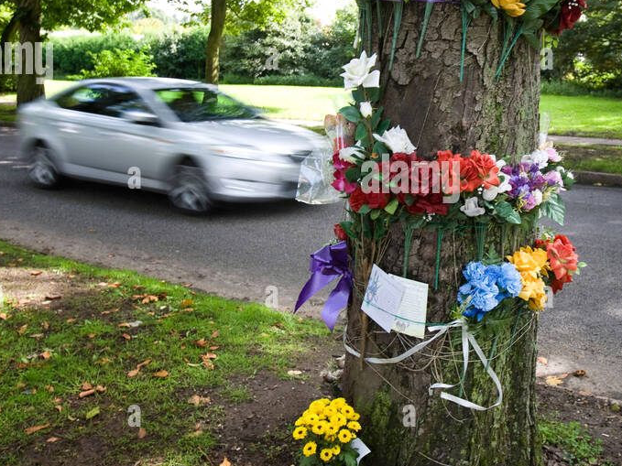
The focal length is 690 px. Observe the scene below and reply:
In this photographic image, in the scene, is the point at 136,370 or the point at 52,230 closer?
the point at 136,370

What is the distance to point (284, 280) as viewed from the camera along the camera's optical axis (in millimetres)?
6386

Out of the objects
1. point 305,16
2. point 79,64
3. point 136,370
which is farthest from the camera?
point 79,64

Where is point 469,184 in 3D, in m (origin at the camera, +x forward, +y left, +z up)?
(2.43, -0.58, 0.18)

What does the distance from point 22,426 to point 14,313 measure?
171 cm

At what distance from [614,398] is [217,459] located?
2.29 metres

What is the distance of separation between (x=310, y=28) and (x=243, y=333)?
1680 inches

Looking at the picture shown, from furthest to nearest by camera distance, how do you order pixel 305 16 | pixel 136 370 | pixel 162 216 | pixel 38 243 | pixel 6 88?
1. pixel 305 16
2. pixel 6 88
3. pixel 162 216
4. pixel 38 243
5. pixel 136 370

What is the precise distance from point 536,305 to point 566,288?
3.38 meters

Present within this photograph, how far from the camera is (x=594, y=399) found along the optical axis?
3.82m

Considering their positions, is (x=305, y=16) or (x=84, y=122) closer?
(x=84, y=122)

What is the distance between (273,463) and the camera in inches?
130

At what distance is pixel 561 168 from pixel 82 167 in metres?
8.67

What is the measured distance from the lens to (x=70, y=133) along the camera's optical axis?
34.0ft

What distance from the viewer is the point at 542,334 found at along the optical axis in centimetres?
488

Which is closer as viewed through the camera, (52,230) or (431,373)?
(431,373)

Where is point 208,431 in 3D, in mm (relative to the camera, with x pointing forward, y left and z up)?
(3612, 504, -1007)

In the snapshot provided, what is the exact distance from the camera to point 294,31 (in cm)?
4494

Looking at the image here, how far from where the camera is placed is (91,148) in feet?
33.1

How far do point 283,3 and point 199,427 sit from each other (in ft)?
79.6

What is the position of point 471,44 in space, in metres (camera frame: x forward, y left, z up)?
(2.49, -0.60, 0.70)

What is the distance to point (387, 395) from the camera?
2.77m

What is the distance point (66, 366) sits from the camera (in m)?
4.36
